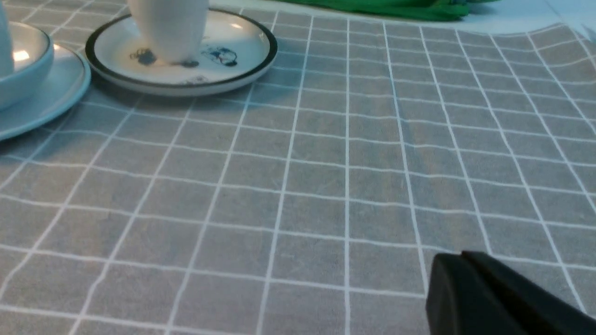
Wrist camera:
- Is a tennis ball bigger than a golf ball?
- Yes, a tennis ball is bigger than a golf ball.
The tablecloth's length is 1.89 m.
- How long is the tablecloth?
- 1.89 m
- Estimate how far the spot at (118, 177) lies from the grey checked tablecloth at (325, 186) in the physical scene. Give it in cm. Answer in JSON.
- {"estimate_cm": 15.5}
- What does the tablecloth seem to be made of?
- It seems to be made of fabric.
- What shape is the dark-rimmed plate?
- Round
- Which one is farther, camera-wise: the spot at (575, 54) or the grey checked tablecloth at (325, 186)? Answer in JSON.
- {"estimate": "spot at (575, 54)"}
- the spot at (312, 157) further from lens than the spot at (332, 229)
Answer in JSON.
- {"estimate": true}
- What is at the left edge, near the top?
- It's a light-coloured bowl or cup on a plate.
